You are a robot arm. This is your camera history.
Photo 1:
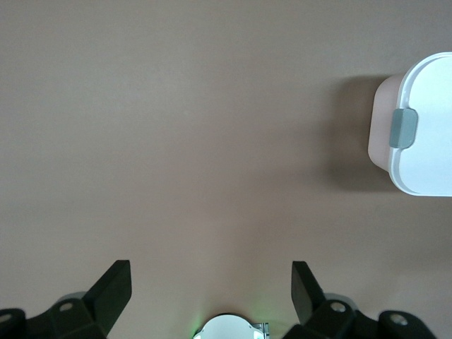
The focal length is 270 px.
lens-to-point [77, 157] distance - 61.8 cm
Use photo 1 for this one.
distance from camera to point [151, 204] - 64.5 cm
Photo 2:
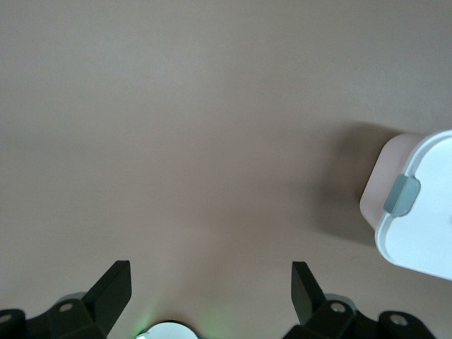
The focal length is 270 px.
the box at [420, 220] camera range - 44.0 cm
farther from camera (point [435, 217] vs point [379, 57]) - point [379, 57]
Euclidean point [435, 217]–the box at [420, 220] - 2.5 cm
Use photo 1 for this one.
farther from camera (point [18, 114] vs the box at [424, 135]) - point [18, 114]
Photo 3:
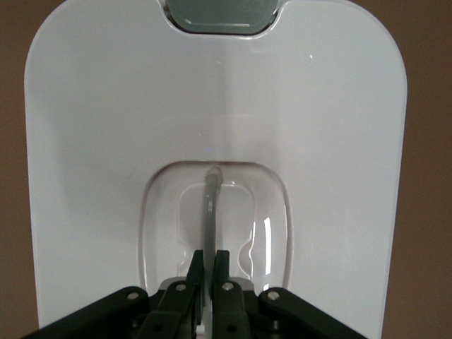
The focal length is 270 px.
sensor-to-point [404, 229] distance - 32.5 cm
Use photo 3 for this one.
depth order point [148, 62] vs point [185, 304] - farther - point [148, 62]
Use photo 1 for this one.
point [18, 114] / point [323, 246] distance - 76.5 cm
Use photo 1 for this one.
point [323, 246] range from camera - 67.1 cm
